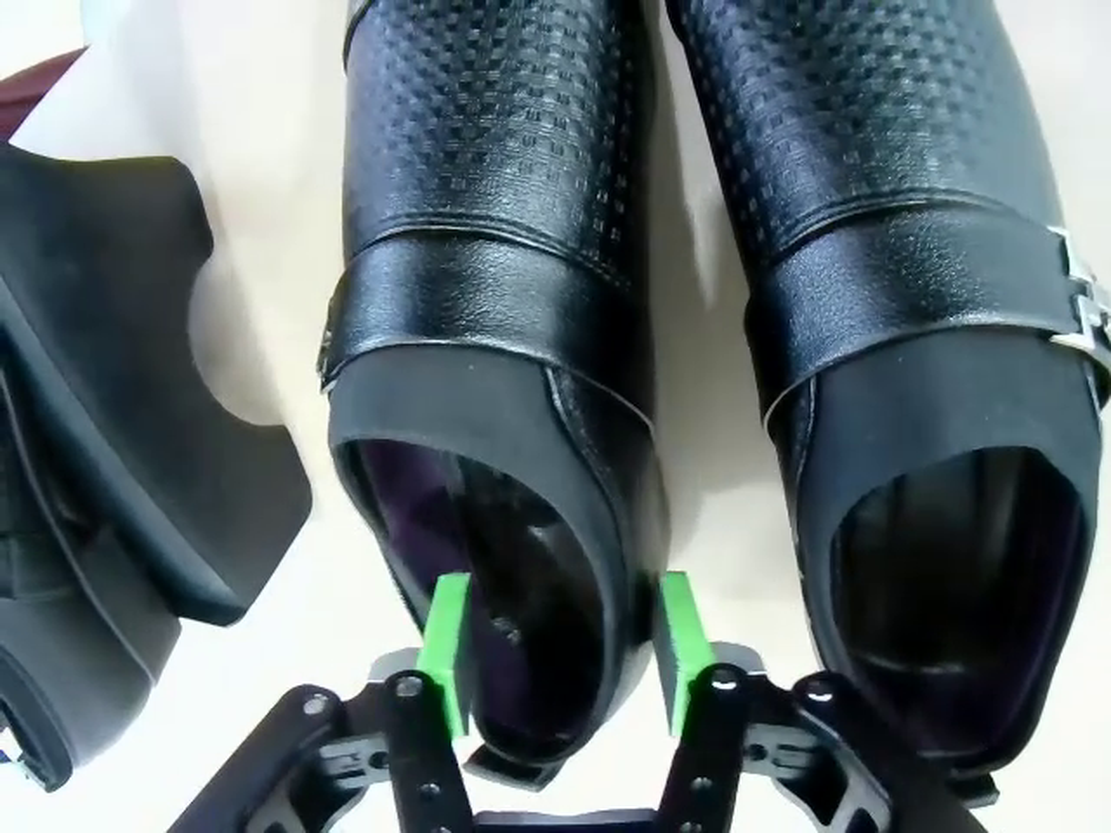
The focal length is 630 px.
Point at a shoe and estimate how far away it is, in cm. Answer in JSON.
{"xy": [488, 351], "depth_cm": 11.2}
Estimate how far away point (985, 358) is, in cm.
7.8
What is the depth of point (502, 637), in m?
0.151
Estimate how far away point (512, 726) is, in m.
0.150
